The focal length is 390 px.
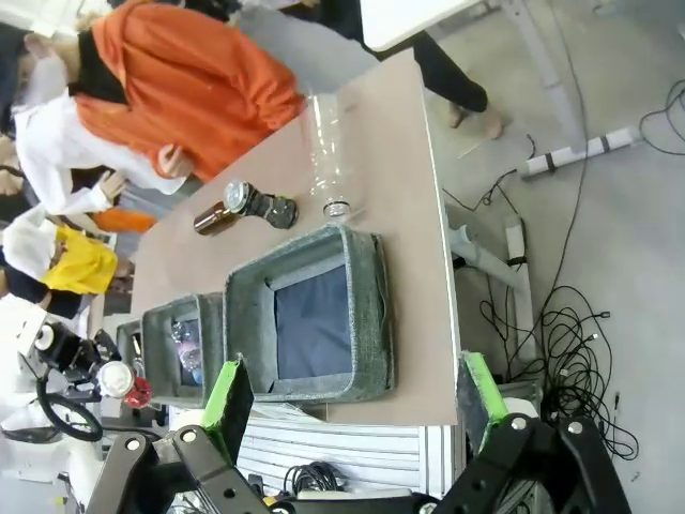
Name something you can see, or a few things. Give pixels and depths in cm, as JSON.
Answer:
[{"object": "basket", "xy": [369, 311], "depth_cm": 47.7}, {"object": "black-and-blue can", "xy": [258, 205], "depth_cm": 64.5}]

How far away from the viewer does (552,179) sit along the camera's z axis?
4.143 ft

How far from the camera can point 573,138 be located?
1.090 m

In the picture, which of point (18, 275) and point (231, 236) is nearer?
point (231, 236)

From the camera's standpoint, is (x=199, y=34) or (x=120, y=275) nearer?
(x=199, y=34)

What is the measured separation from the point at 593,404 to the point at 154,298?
140.9 cm

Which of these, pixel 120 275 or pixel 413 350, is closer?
pixel 413 350

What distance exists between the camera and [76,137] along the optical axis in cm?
101.3

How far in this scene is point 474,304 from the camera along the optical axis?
4.371 ft

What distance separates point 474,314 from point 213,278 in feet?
2.963

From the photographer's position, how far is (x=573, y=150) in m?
1.183

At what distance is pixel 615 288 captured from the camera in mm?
1041

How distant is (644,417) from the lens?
0.873 metres

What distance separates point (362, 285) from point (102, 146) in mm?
1122

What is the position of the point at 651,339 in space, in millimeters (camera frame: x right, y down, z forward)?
(953, 234, 924)

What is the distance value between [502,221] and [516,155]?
10.73 inches

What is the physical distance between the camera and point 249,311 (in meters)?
0.681

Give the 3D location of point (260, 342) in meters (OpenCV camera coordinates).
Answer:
(-0.148, 0.138, 0.672)
